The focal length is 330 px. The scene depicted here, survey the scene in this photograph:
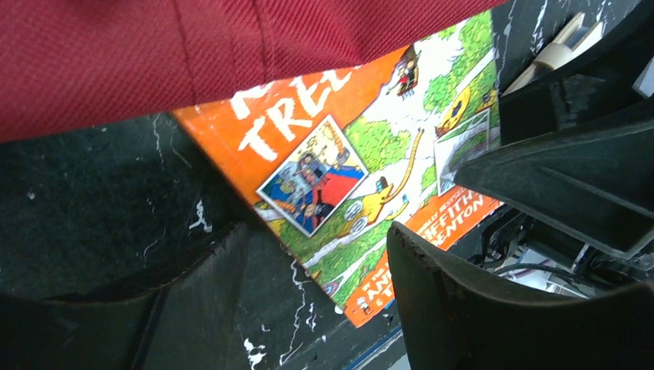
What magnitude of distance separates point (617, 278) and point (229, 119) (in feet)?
1.24

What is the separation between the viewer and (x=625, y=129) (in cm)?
12.9

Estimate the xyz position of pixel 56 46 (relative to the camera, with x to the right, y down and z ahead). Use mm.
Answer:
(-48, -26, 59)

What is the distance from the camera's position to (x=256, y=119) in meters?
0.11

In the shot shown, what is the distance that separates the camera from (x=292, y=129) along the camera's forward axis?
0.379 feet

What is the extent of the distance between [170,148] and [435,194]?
136 mm

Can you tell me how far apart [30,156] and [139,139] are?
0.03 meters

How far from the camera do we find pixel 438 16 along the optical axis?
9.6 cm

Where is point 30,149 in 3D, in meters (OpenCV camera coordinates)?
(-0.083, -0.011, 0.094)

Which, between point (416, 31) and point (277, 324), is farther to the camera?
point (277, 324)

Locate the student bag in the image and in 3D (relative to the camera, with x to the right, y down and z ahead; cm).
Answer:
(154, 54), at (-3.4, -2.7, 6.8)

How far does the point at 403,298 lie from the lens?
4.68 inches

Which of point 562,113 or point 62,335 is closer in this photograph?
point 62,335

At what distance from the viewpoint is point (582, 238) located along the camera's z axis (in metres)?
0.16

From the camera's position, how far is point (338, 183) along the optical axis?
14.0 centimetres

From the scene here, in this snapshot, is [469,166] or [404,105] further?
[469,166]

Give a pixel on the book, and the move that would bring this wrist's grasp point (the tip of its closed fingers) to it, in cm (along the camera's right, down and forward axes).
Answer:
(362,177), offset (2.1, -2.2, -0.3)

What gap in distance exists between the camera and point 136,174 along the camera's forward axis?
0.12 meters

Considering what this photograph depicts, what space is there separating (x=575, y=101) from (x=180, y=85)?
0.21 metres
